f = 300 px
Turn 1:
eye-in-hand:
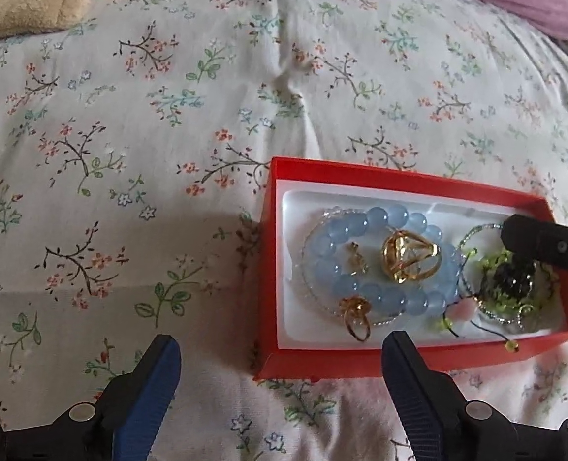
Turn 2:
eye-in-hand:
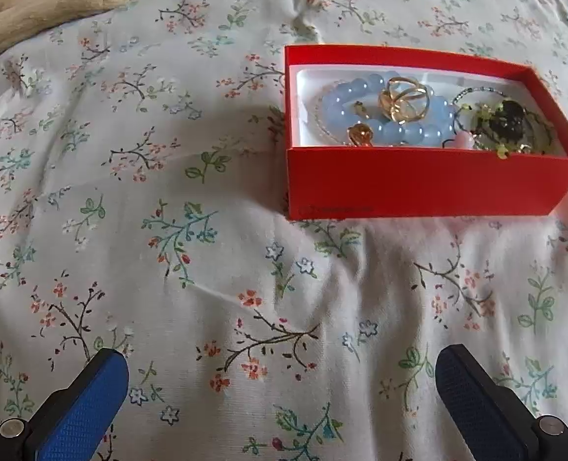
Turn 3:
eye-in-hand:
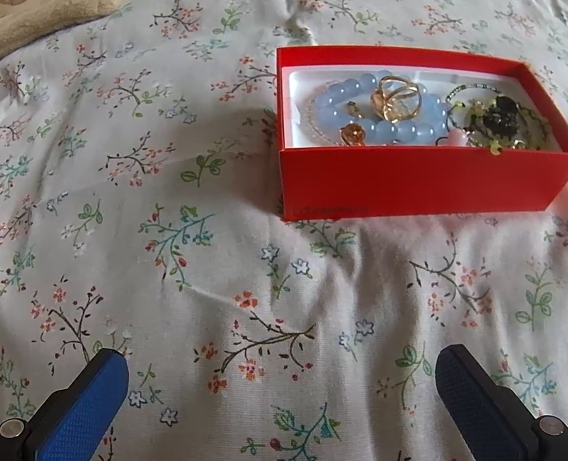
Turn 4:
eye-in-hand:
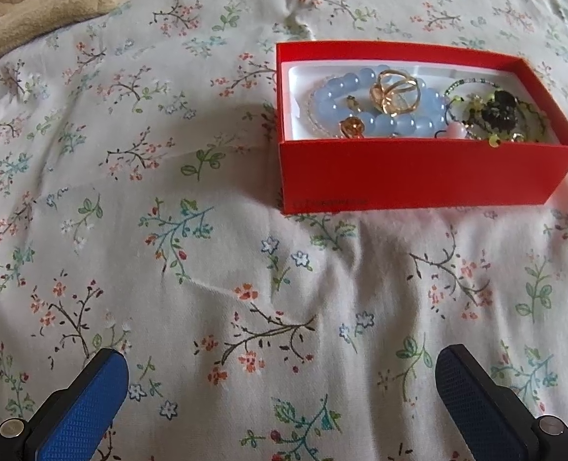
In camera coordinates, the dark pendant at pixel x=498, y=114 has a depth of 18 centimeters.
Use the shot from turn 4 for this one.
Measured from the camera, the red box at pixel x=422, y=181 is 18 centimeters away.
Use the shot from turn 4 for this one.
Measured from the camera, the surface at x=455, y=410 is 9 centimeters away.
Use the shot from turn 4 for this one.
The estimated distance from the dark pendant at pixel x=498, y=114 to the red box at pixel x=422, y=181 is 7 centimeters.
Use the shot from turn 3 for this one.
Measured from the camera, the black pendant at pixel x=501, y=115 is 18 centimeters away.
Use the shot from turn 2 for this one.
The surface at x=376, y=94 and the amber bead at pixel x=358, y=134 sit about 4 centimeters from each other.
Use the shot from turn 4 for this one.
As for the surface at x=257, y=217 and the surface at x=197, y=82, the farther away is the surface at x=197, y=82.
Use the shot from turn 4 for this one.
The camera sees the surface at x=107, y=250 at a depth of 20 centimeters.
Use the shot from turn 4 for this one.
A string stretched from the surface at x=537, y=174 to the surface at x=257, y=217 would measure 17 centimeters.
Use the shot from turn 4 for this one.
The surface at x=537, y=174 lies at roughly 17 centimeters from the camera.
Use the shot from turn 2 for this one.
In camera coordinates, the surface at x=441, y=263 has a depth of 18 centimeters.
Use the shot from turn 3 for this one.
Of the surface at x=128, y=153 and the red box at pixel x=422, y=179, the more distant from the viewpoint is the surface at x=128, y=153.
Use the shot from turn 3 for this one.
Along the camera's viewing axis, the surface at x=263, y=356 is 16 centimeters out.
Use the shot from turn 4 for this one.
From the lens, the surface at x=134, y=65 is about 29 centimeters away.
